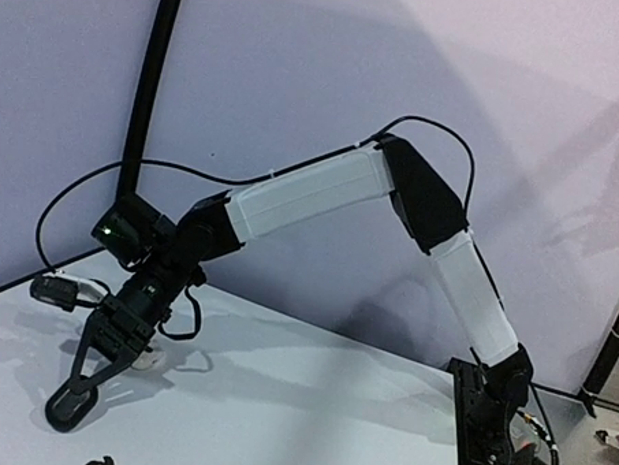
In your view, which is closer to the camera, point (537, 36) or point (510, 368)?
point (510, 368)

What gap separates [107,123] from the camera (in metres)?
0.815

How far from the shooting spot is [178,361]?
60.6 cm

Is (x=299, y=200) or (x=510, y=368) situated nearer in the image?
(x=299, y=200)

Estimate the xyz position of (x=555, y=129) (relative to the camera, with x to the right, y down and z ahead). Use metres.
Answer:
(0.423, -0.179, 0.719)

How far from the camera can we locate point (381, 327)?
2.846 feet

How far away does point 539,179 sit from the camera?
0.744 m

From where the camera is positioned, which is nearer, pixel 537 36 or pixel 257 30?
pixel 537 36

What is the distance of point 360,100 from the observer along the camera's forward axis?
795 millimetres

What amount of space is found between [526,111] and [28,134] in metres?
0.812

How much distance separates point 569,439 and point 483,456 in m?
0.208

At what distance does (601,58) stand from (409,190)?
52.0 centimetres

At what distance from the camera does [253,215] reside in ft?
1.616

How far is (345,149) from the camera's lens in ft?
1.638

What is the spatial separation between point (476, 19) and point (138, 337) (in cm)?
71.1

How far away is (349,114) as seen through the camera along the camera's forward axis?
80.5cm

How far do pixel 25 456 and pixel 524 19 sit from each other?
0.932 m

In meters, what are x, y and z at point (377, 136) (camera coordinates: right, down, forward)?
(0.074, -0.104, 0.495)

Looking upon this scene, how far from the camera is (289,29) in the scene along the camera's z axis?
799mm

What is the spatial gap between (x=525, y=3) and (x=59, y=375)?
90.4 centimetres

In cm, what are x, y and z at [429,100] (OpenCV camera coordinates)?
(20.6, -22.6, 76.5)

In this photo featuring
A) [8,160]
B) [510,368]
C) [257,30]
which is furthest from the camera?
[257,30]

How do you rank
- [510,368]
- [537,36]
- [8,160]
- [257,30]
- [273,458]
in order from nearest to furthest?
[273,458]
[510,368]
[8,160]
[537,36]
[257,30]
